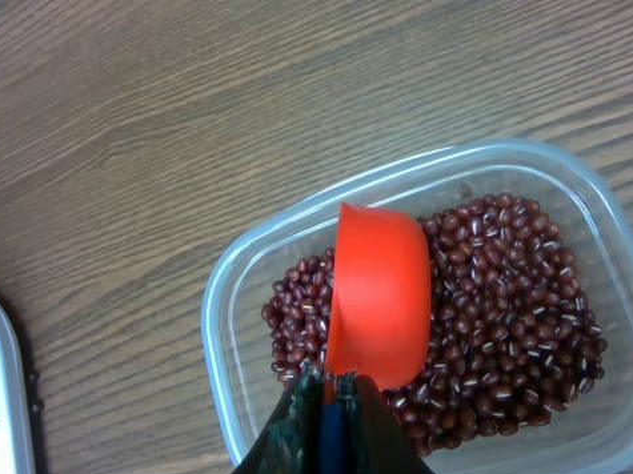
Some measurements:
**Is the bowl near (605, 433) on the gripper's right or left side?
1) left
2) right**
2)

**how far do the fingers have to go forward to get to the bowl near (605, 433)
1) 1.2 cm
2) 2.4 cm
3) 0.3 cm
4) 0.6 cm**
2)

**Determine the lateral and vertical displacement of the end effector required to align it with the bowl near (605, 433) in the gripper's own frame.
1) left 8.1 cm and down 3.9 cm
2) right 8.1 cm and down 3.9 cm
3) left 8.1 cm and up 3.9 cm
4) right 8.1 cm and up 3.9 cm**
2)

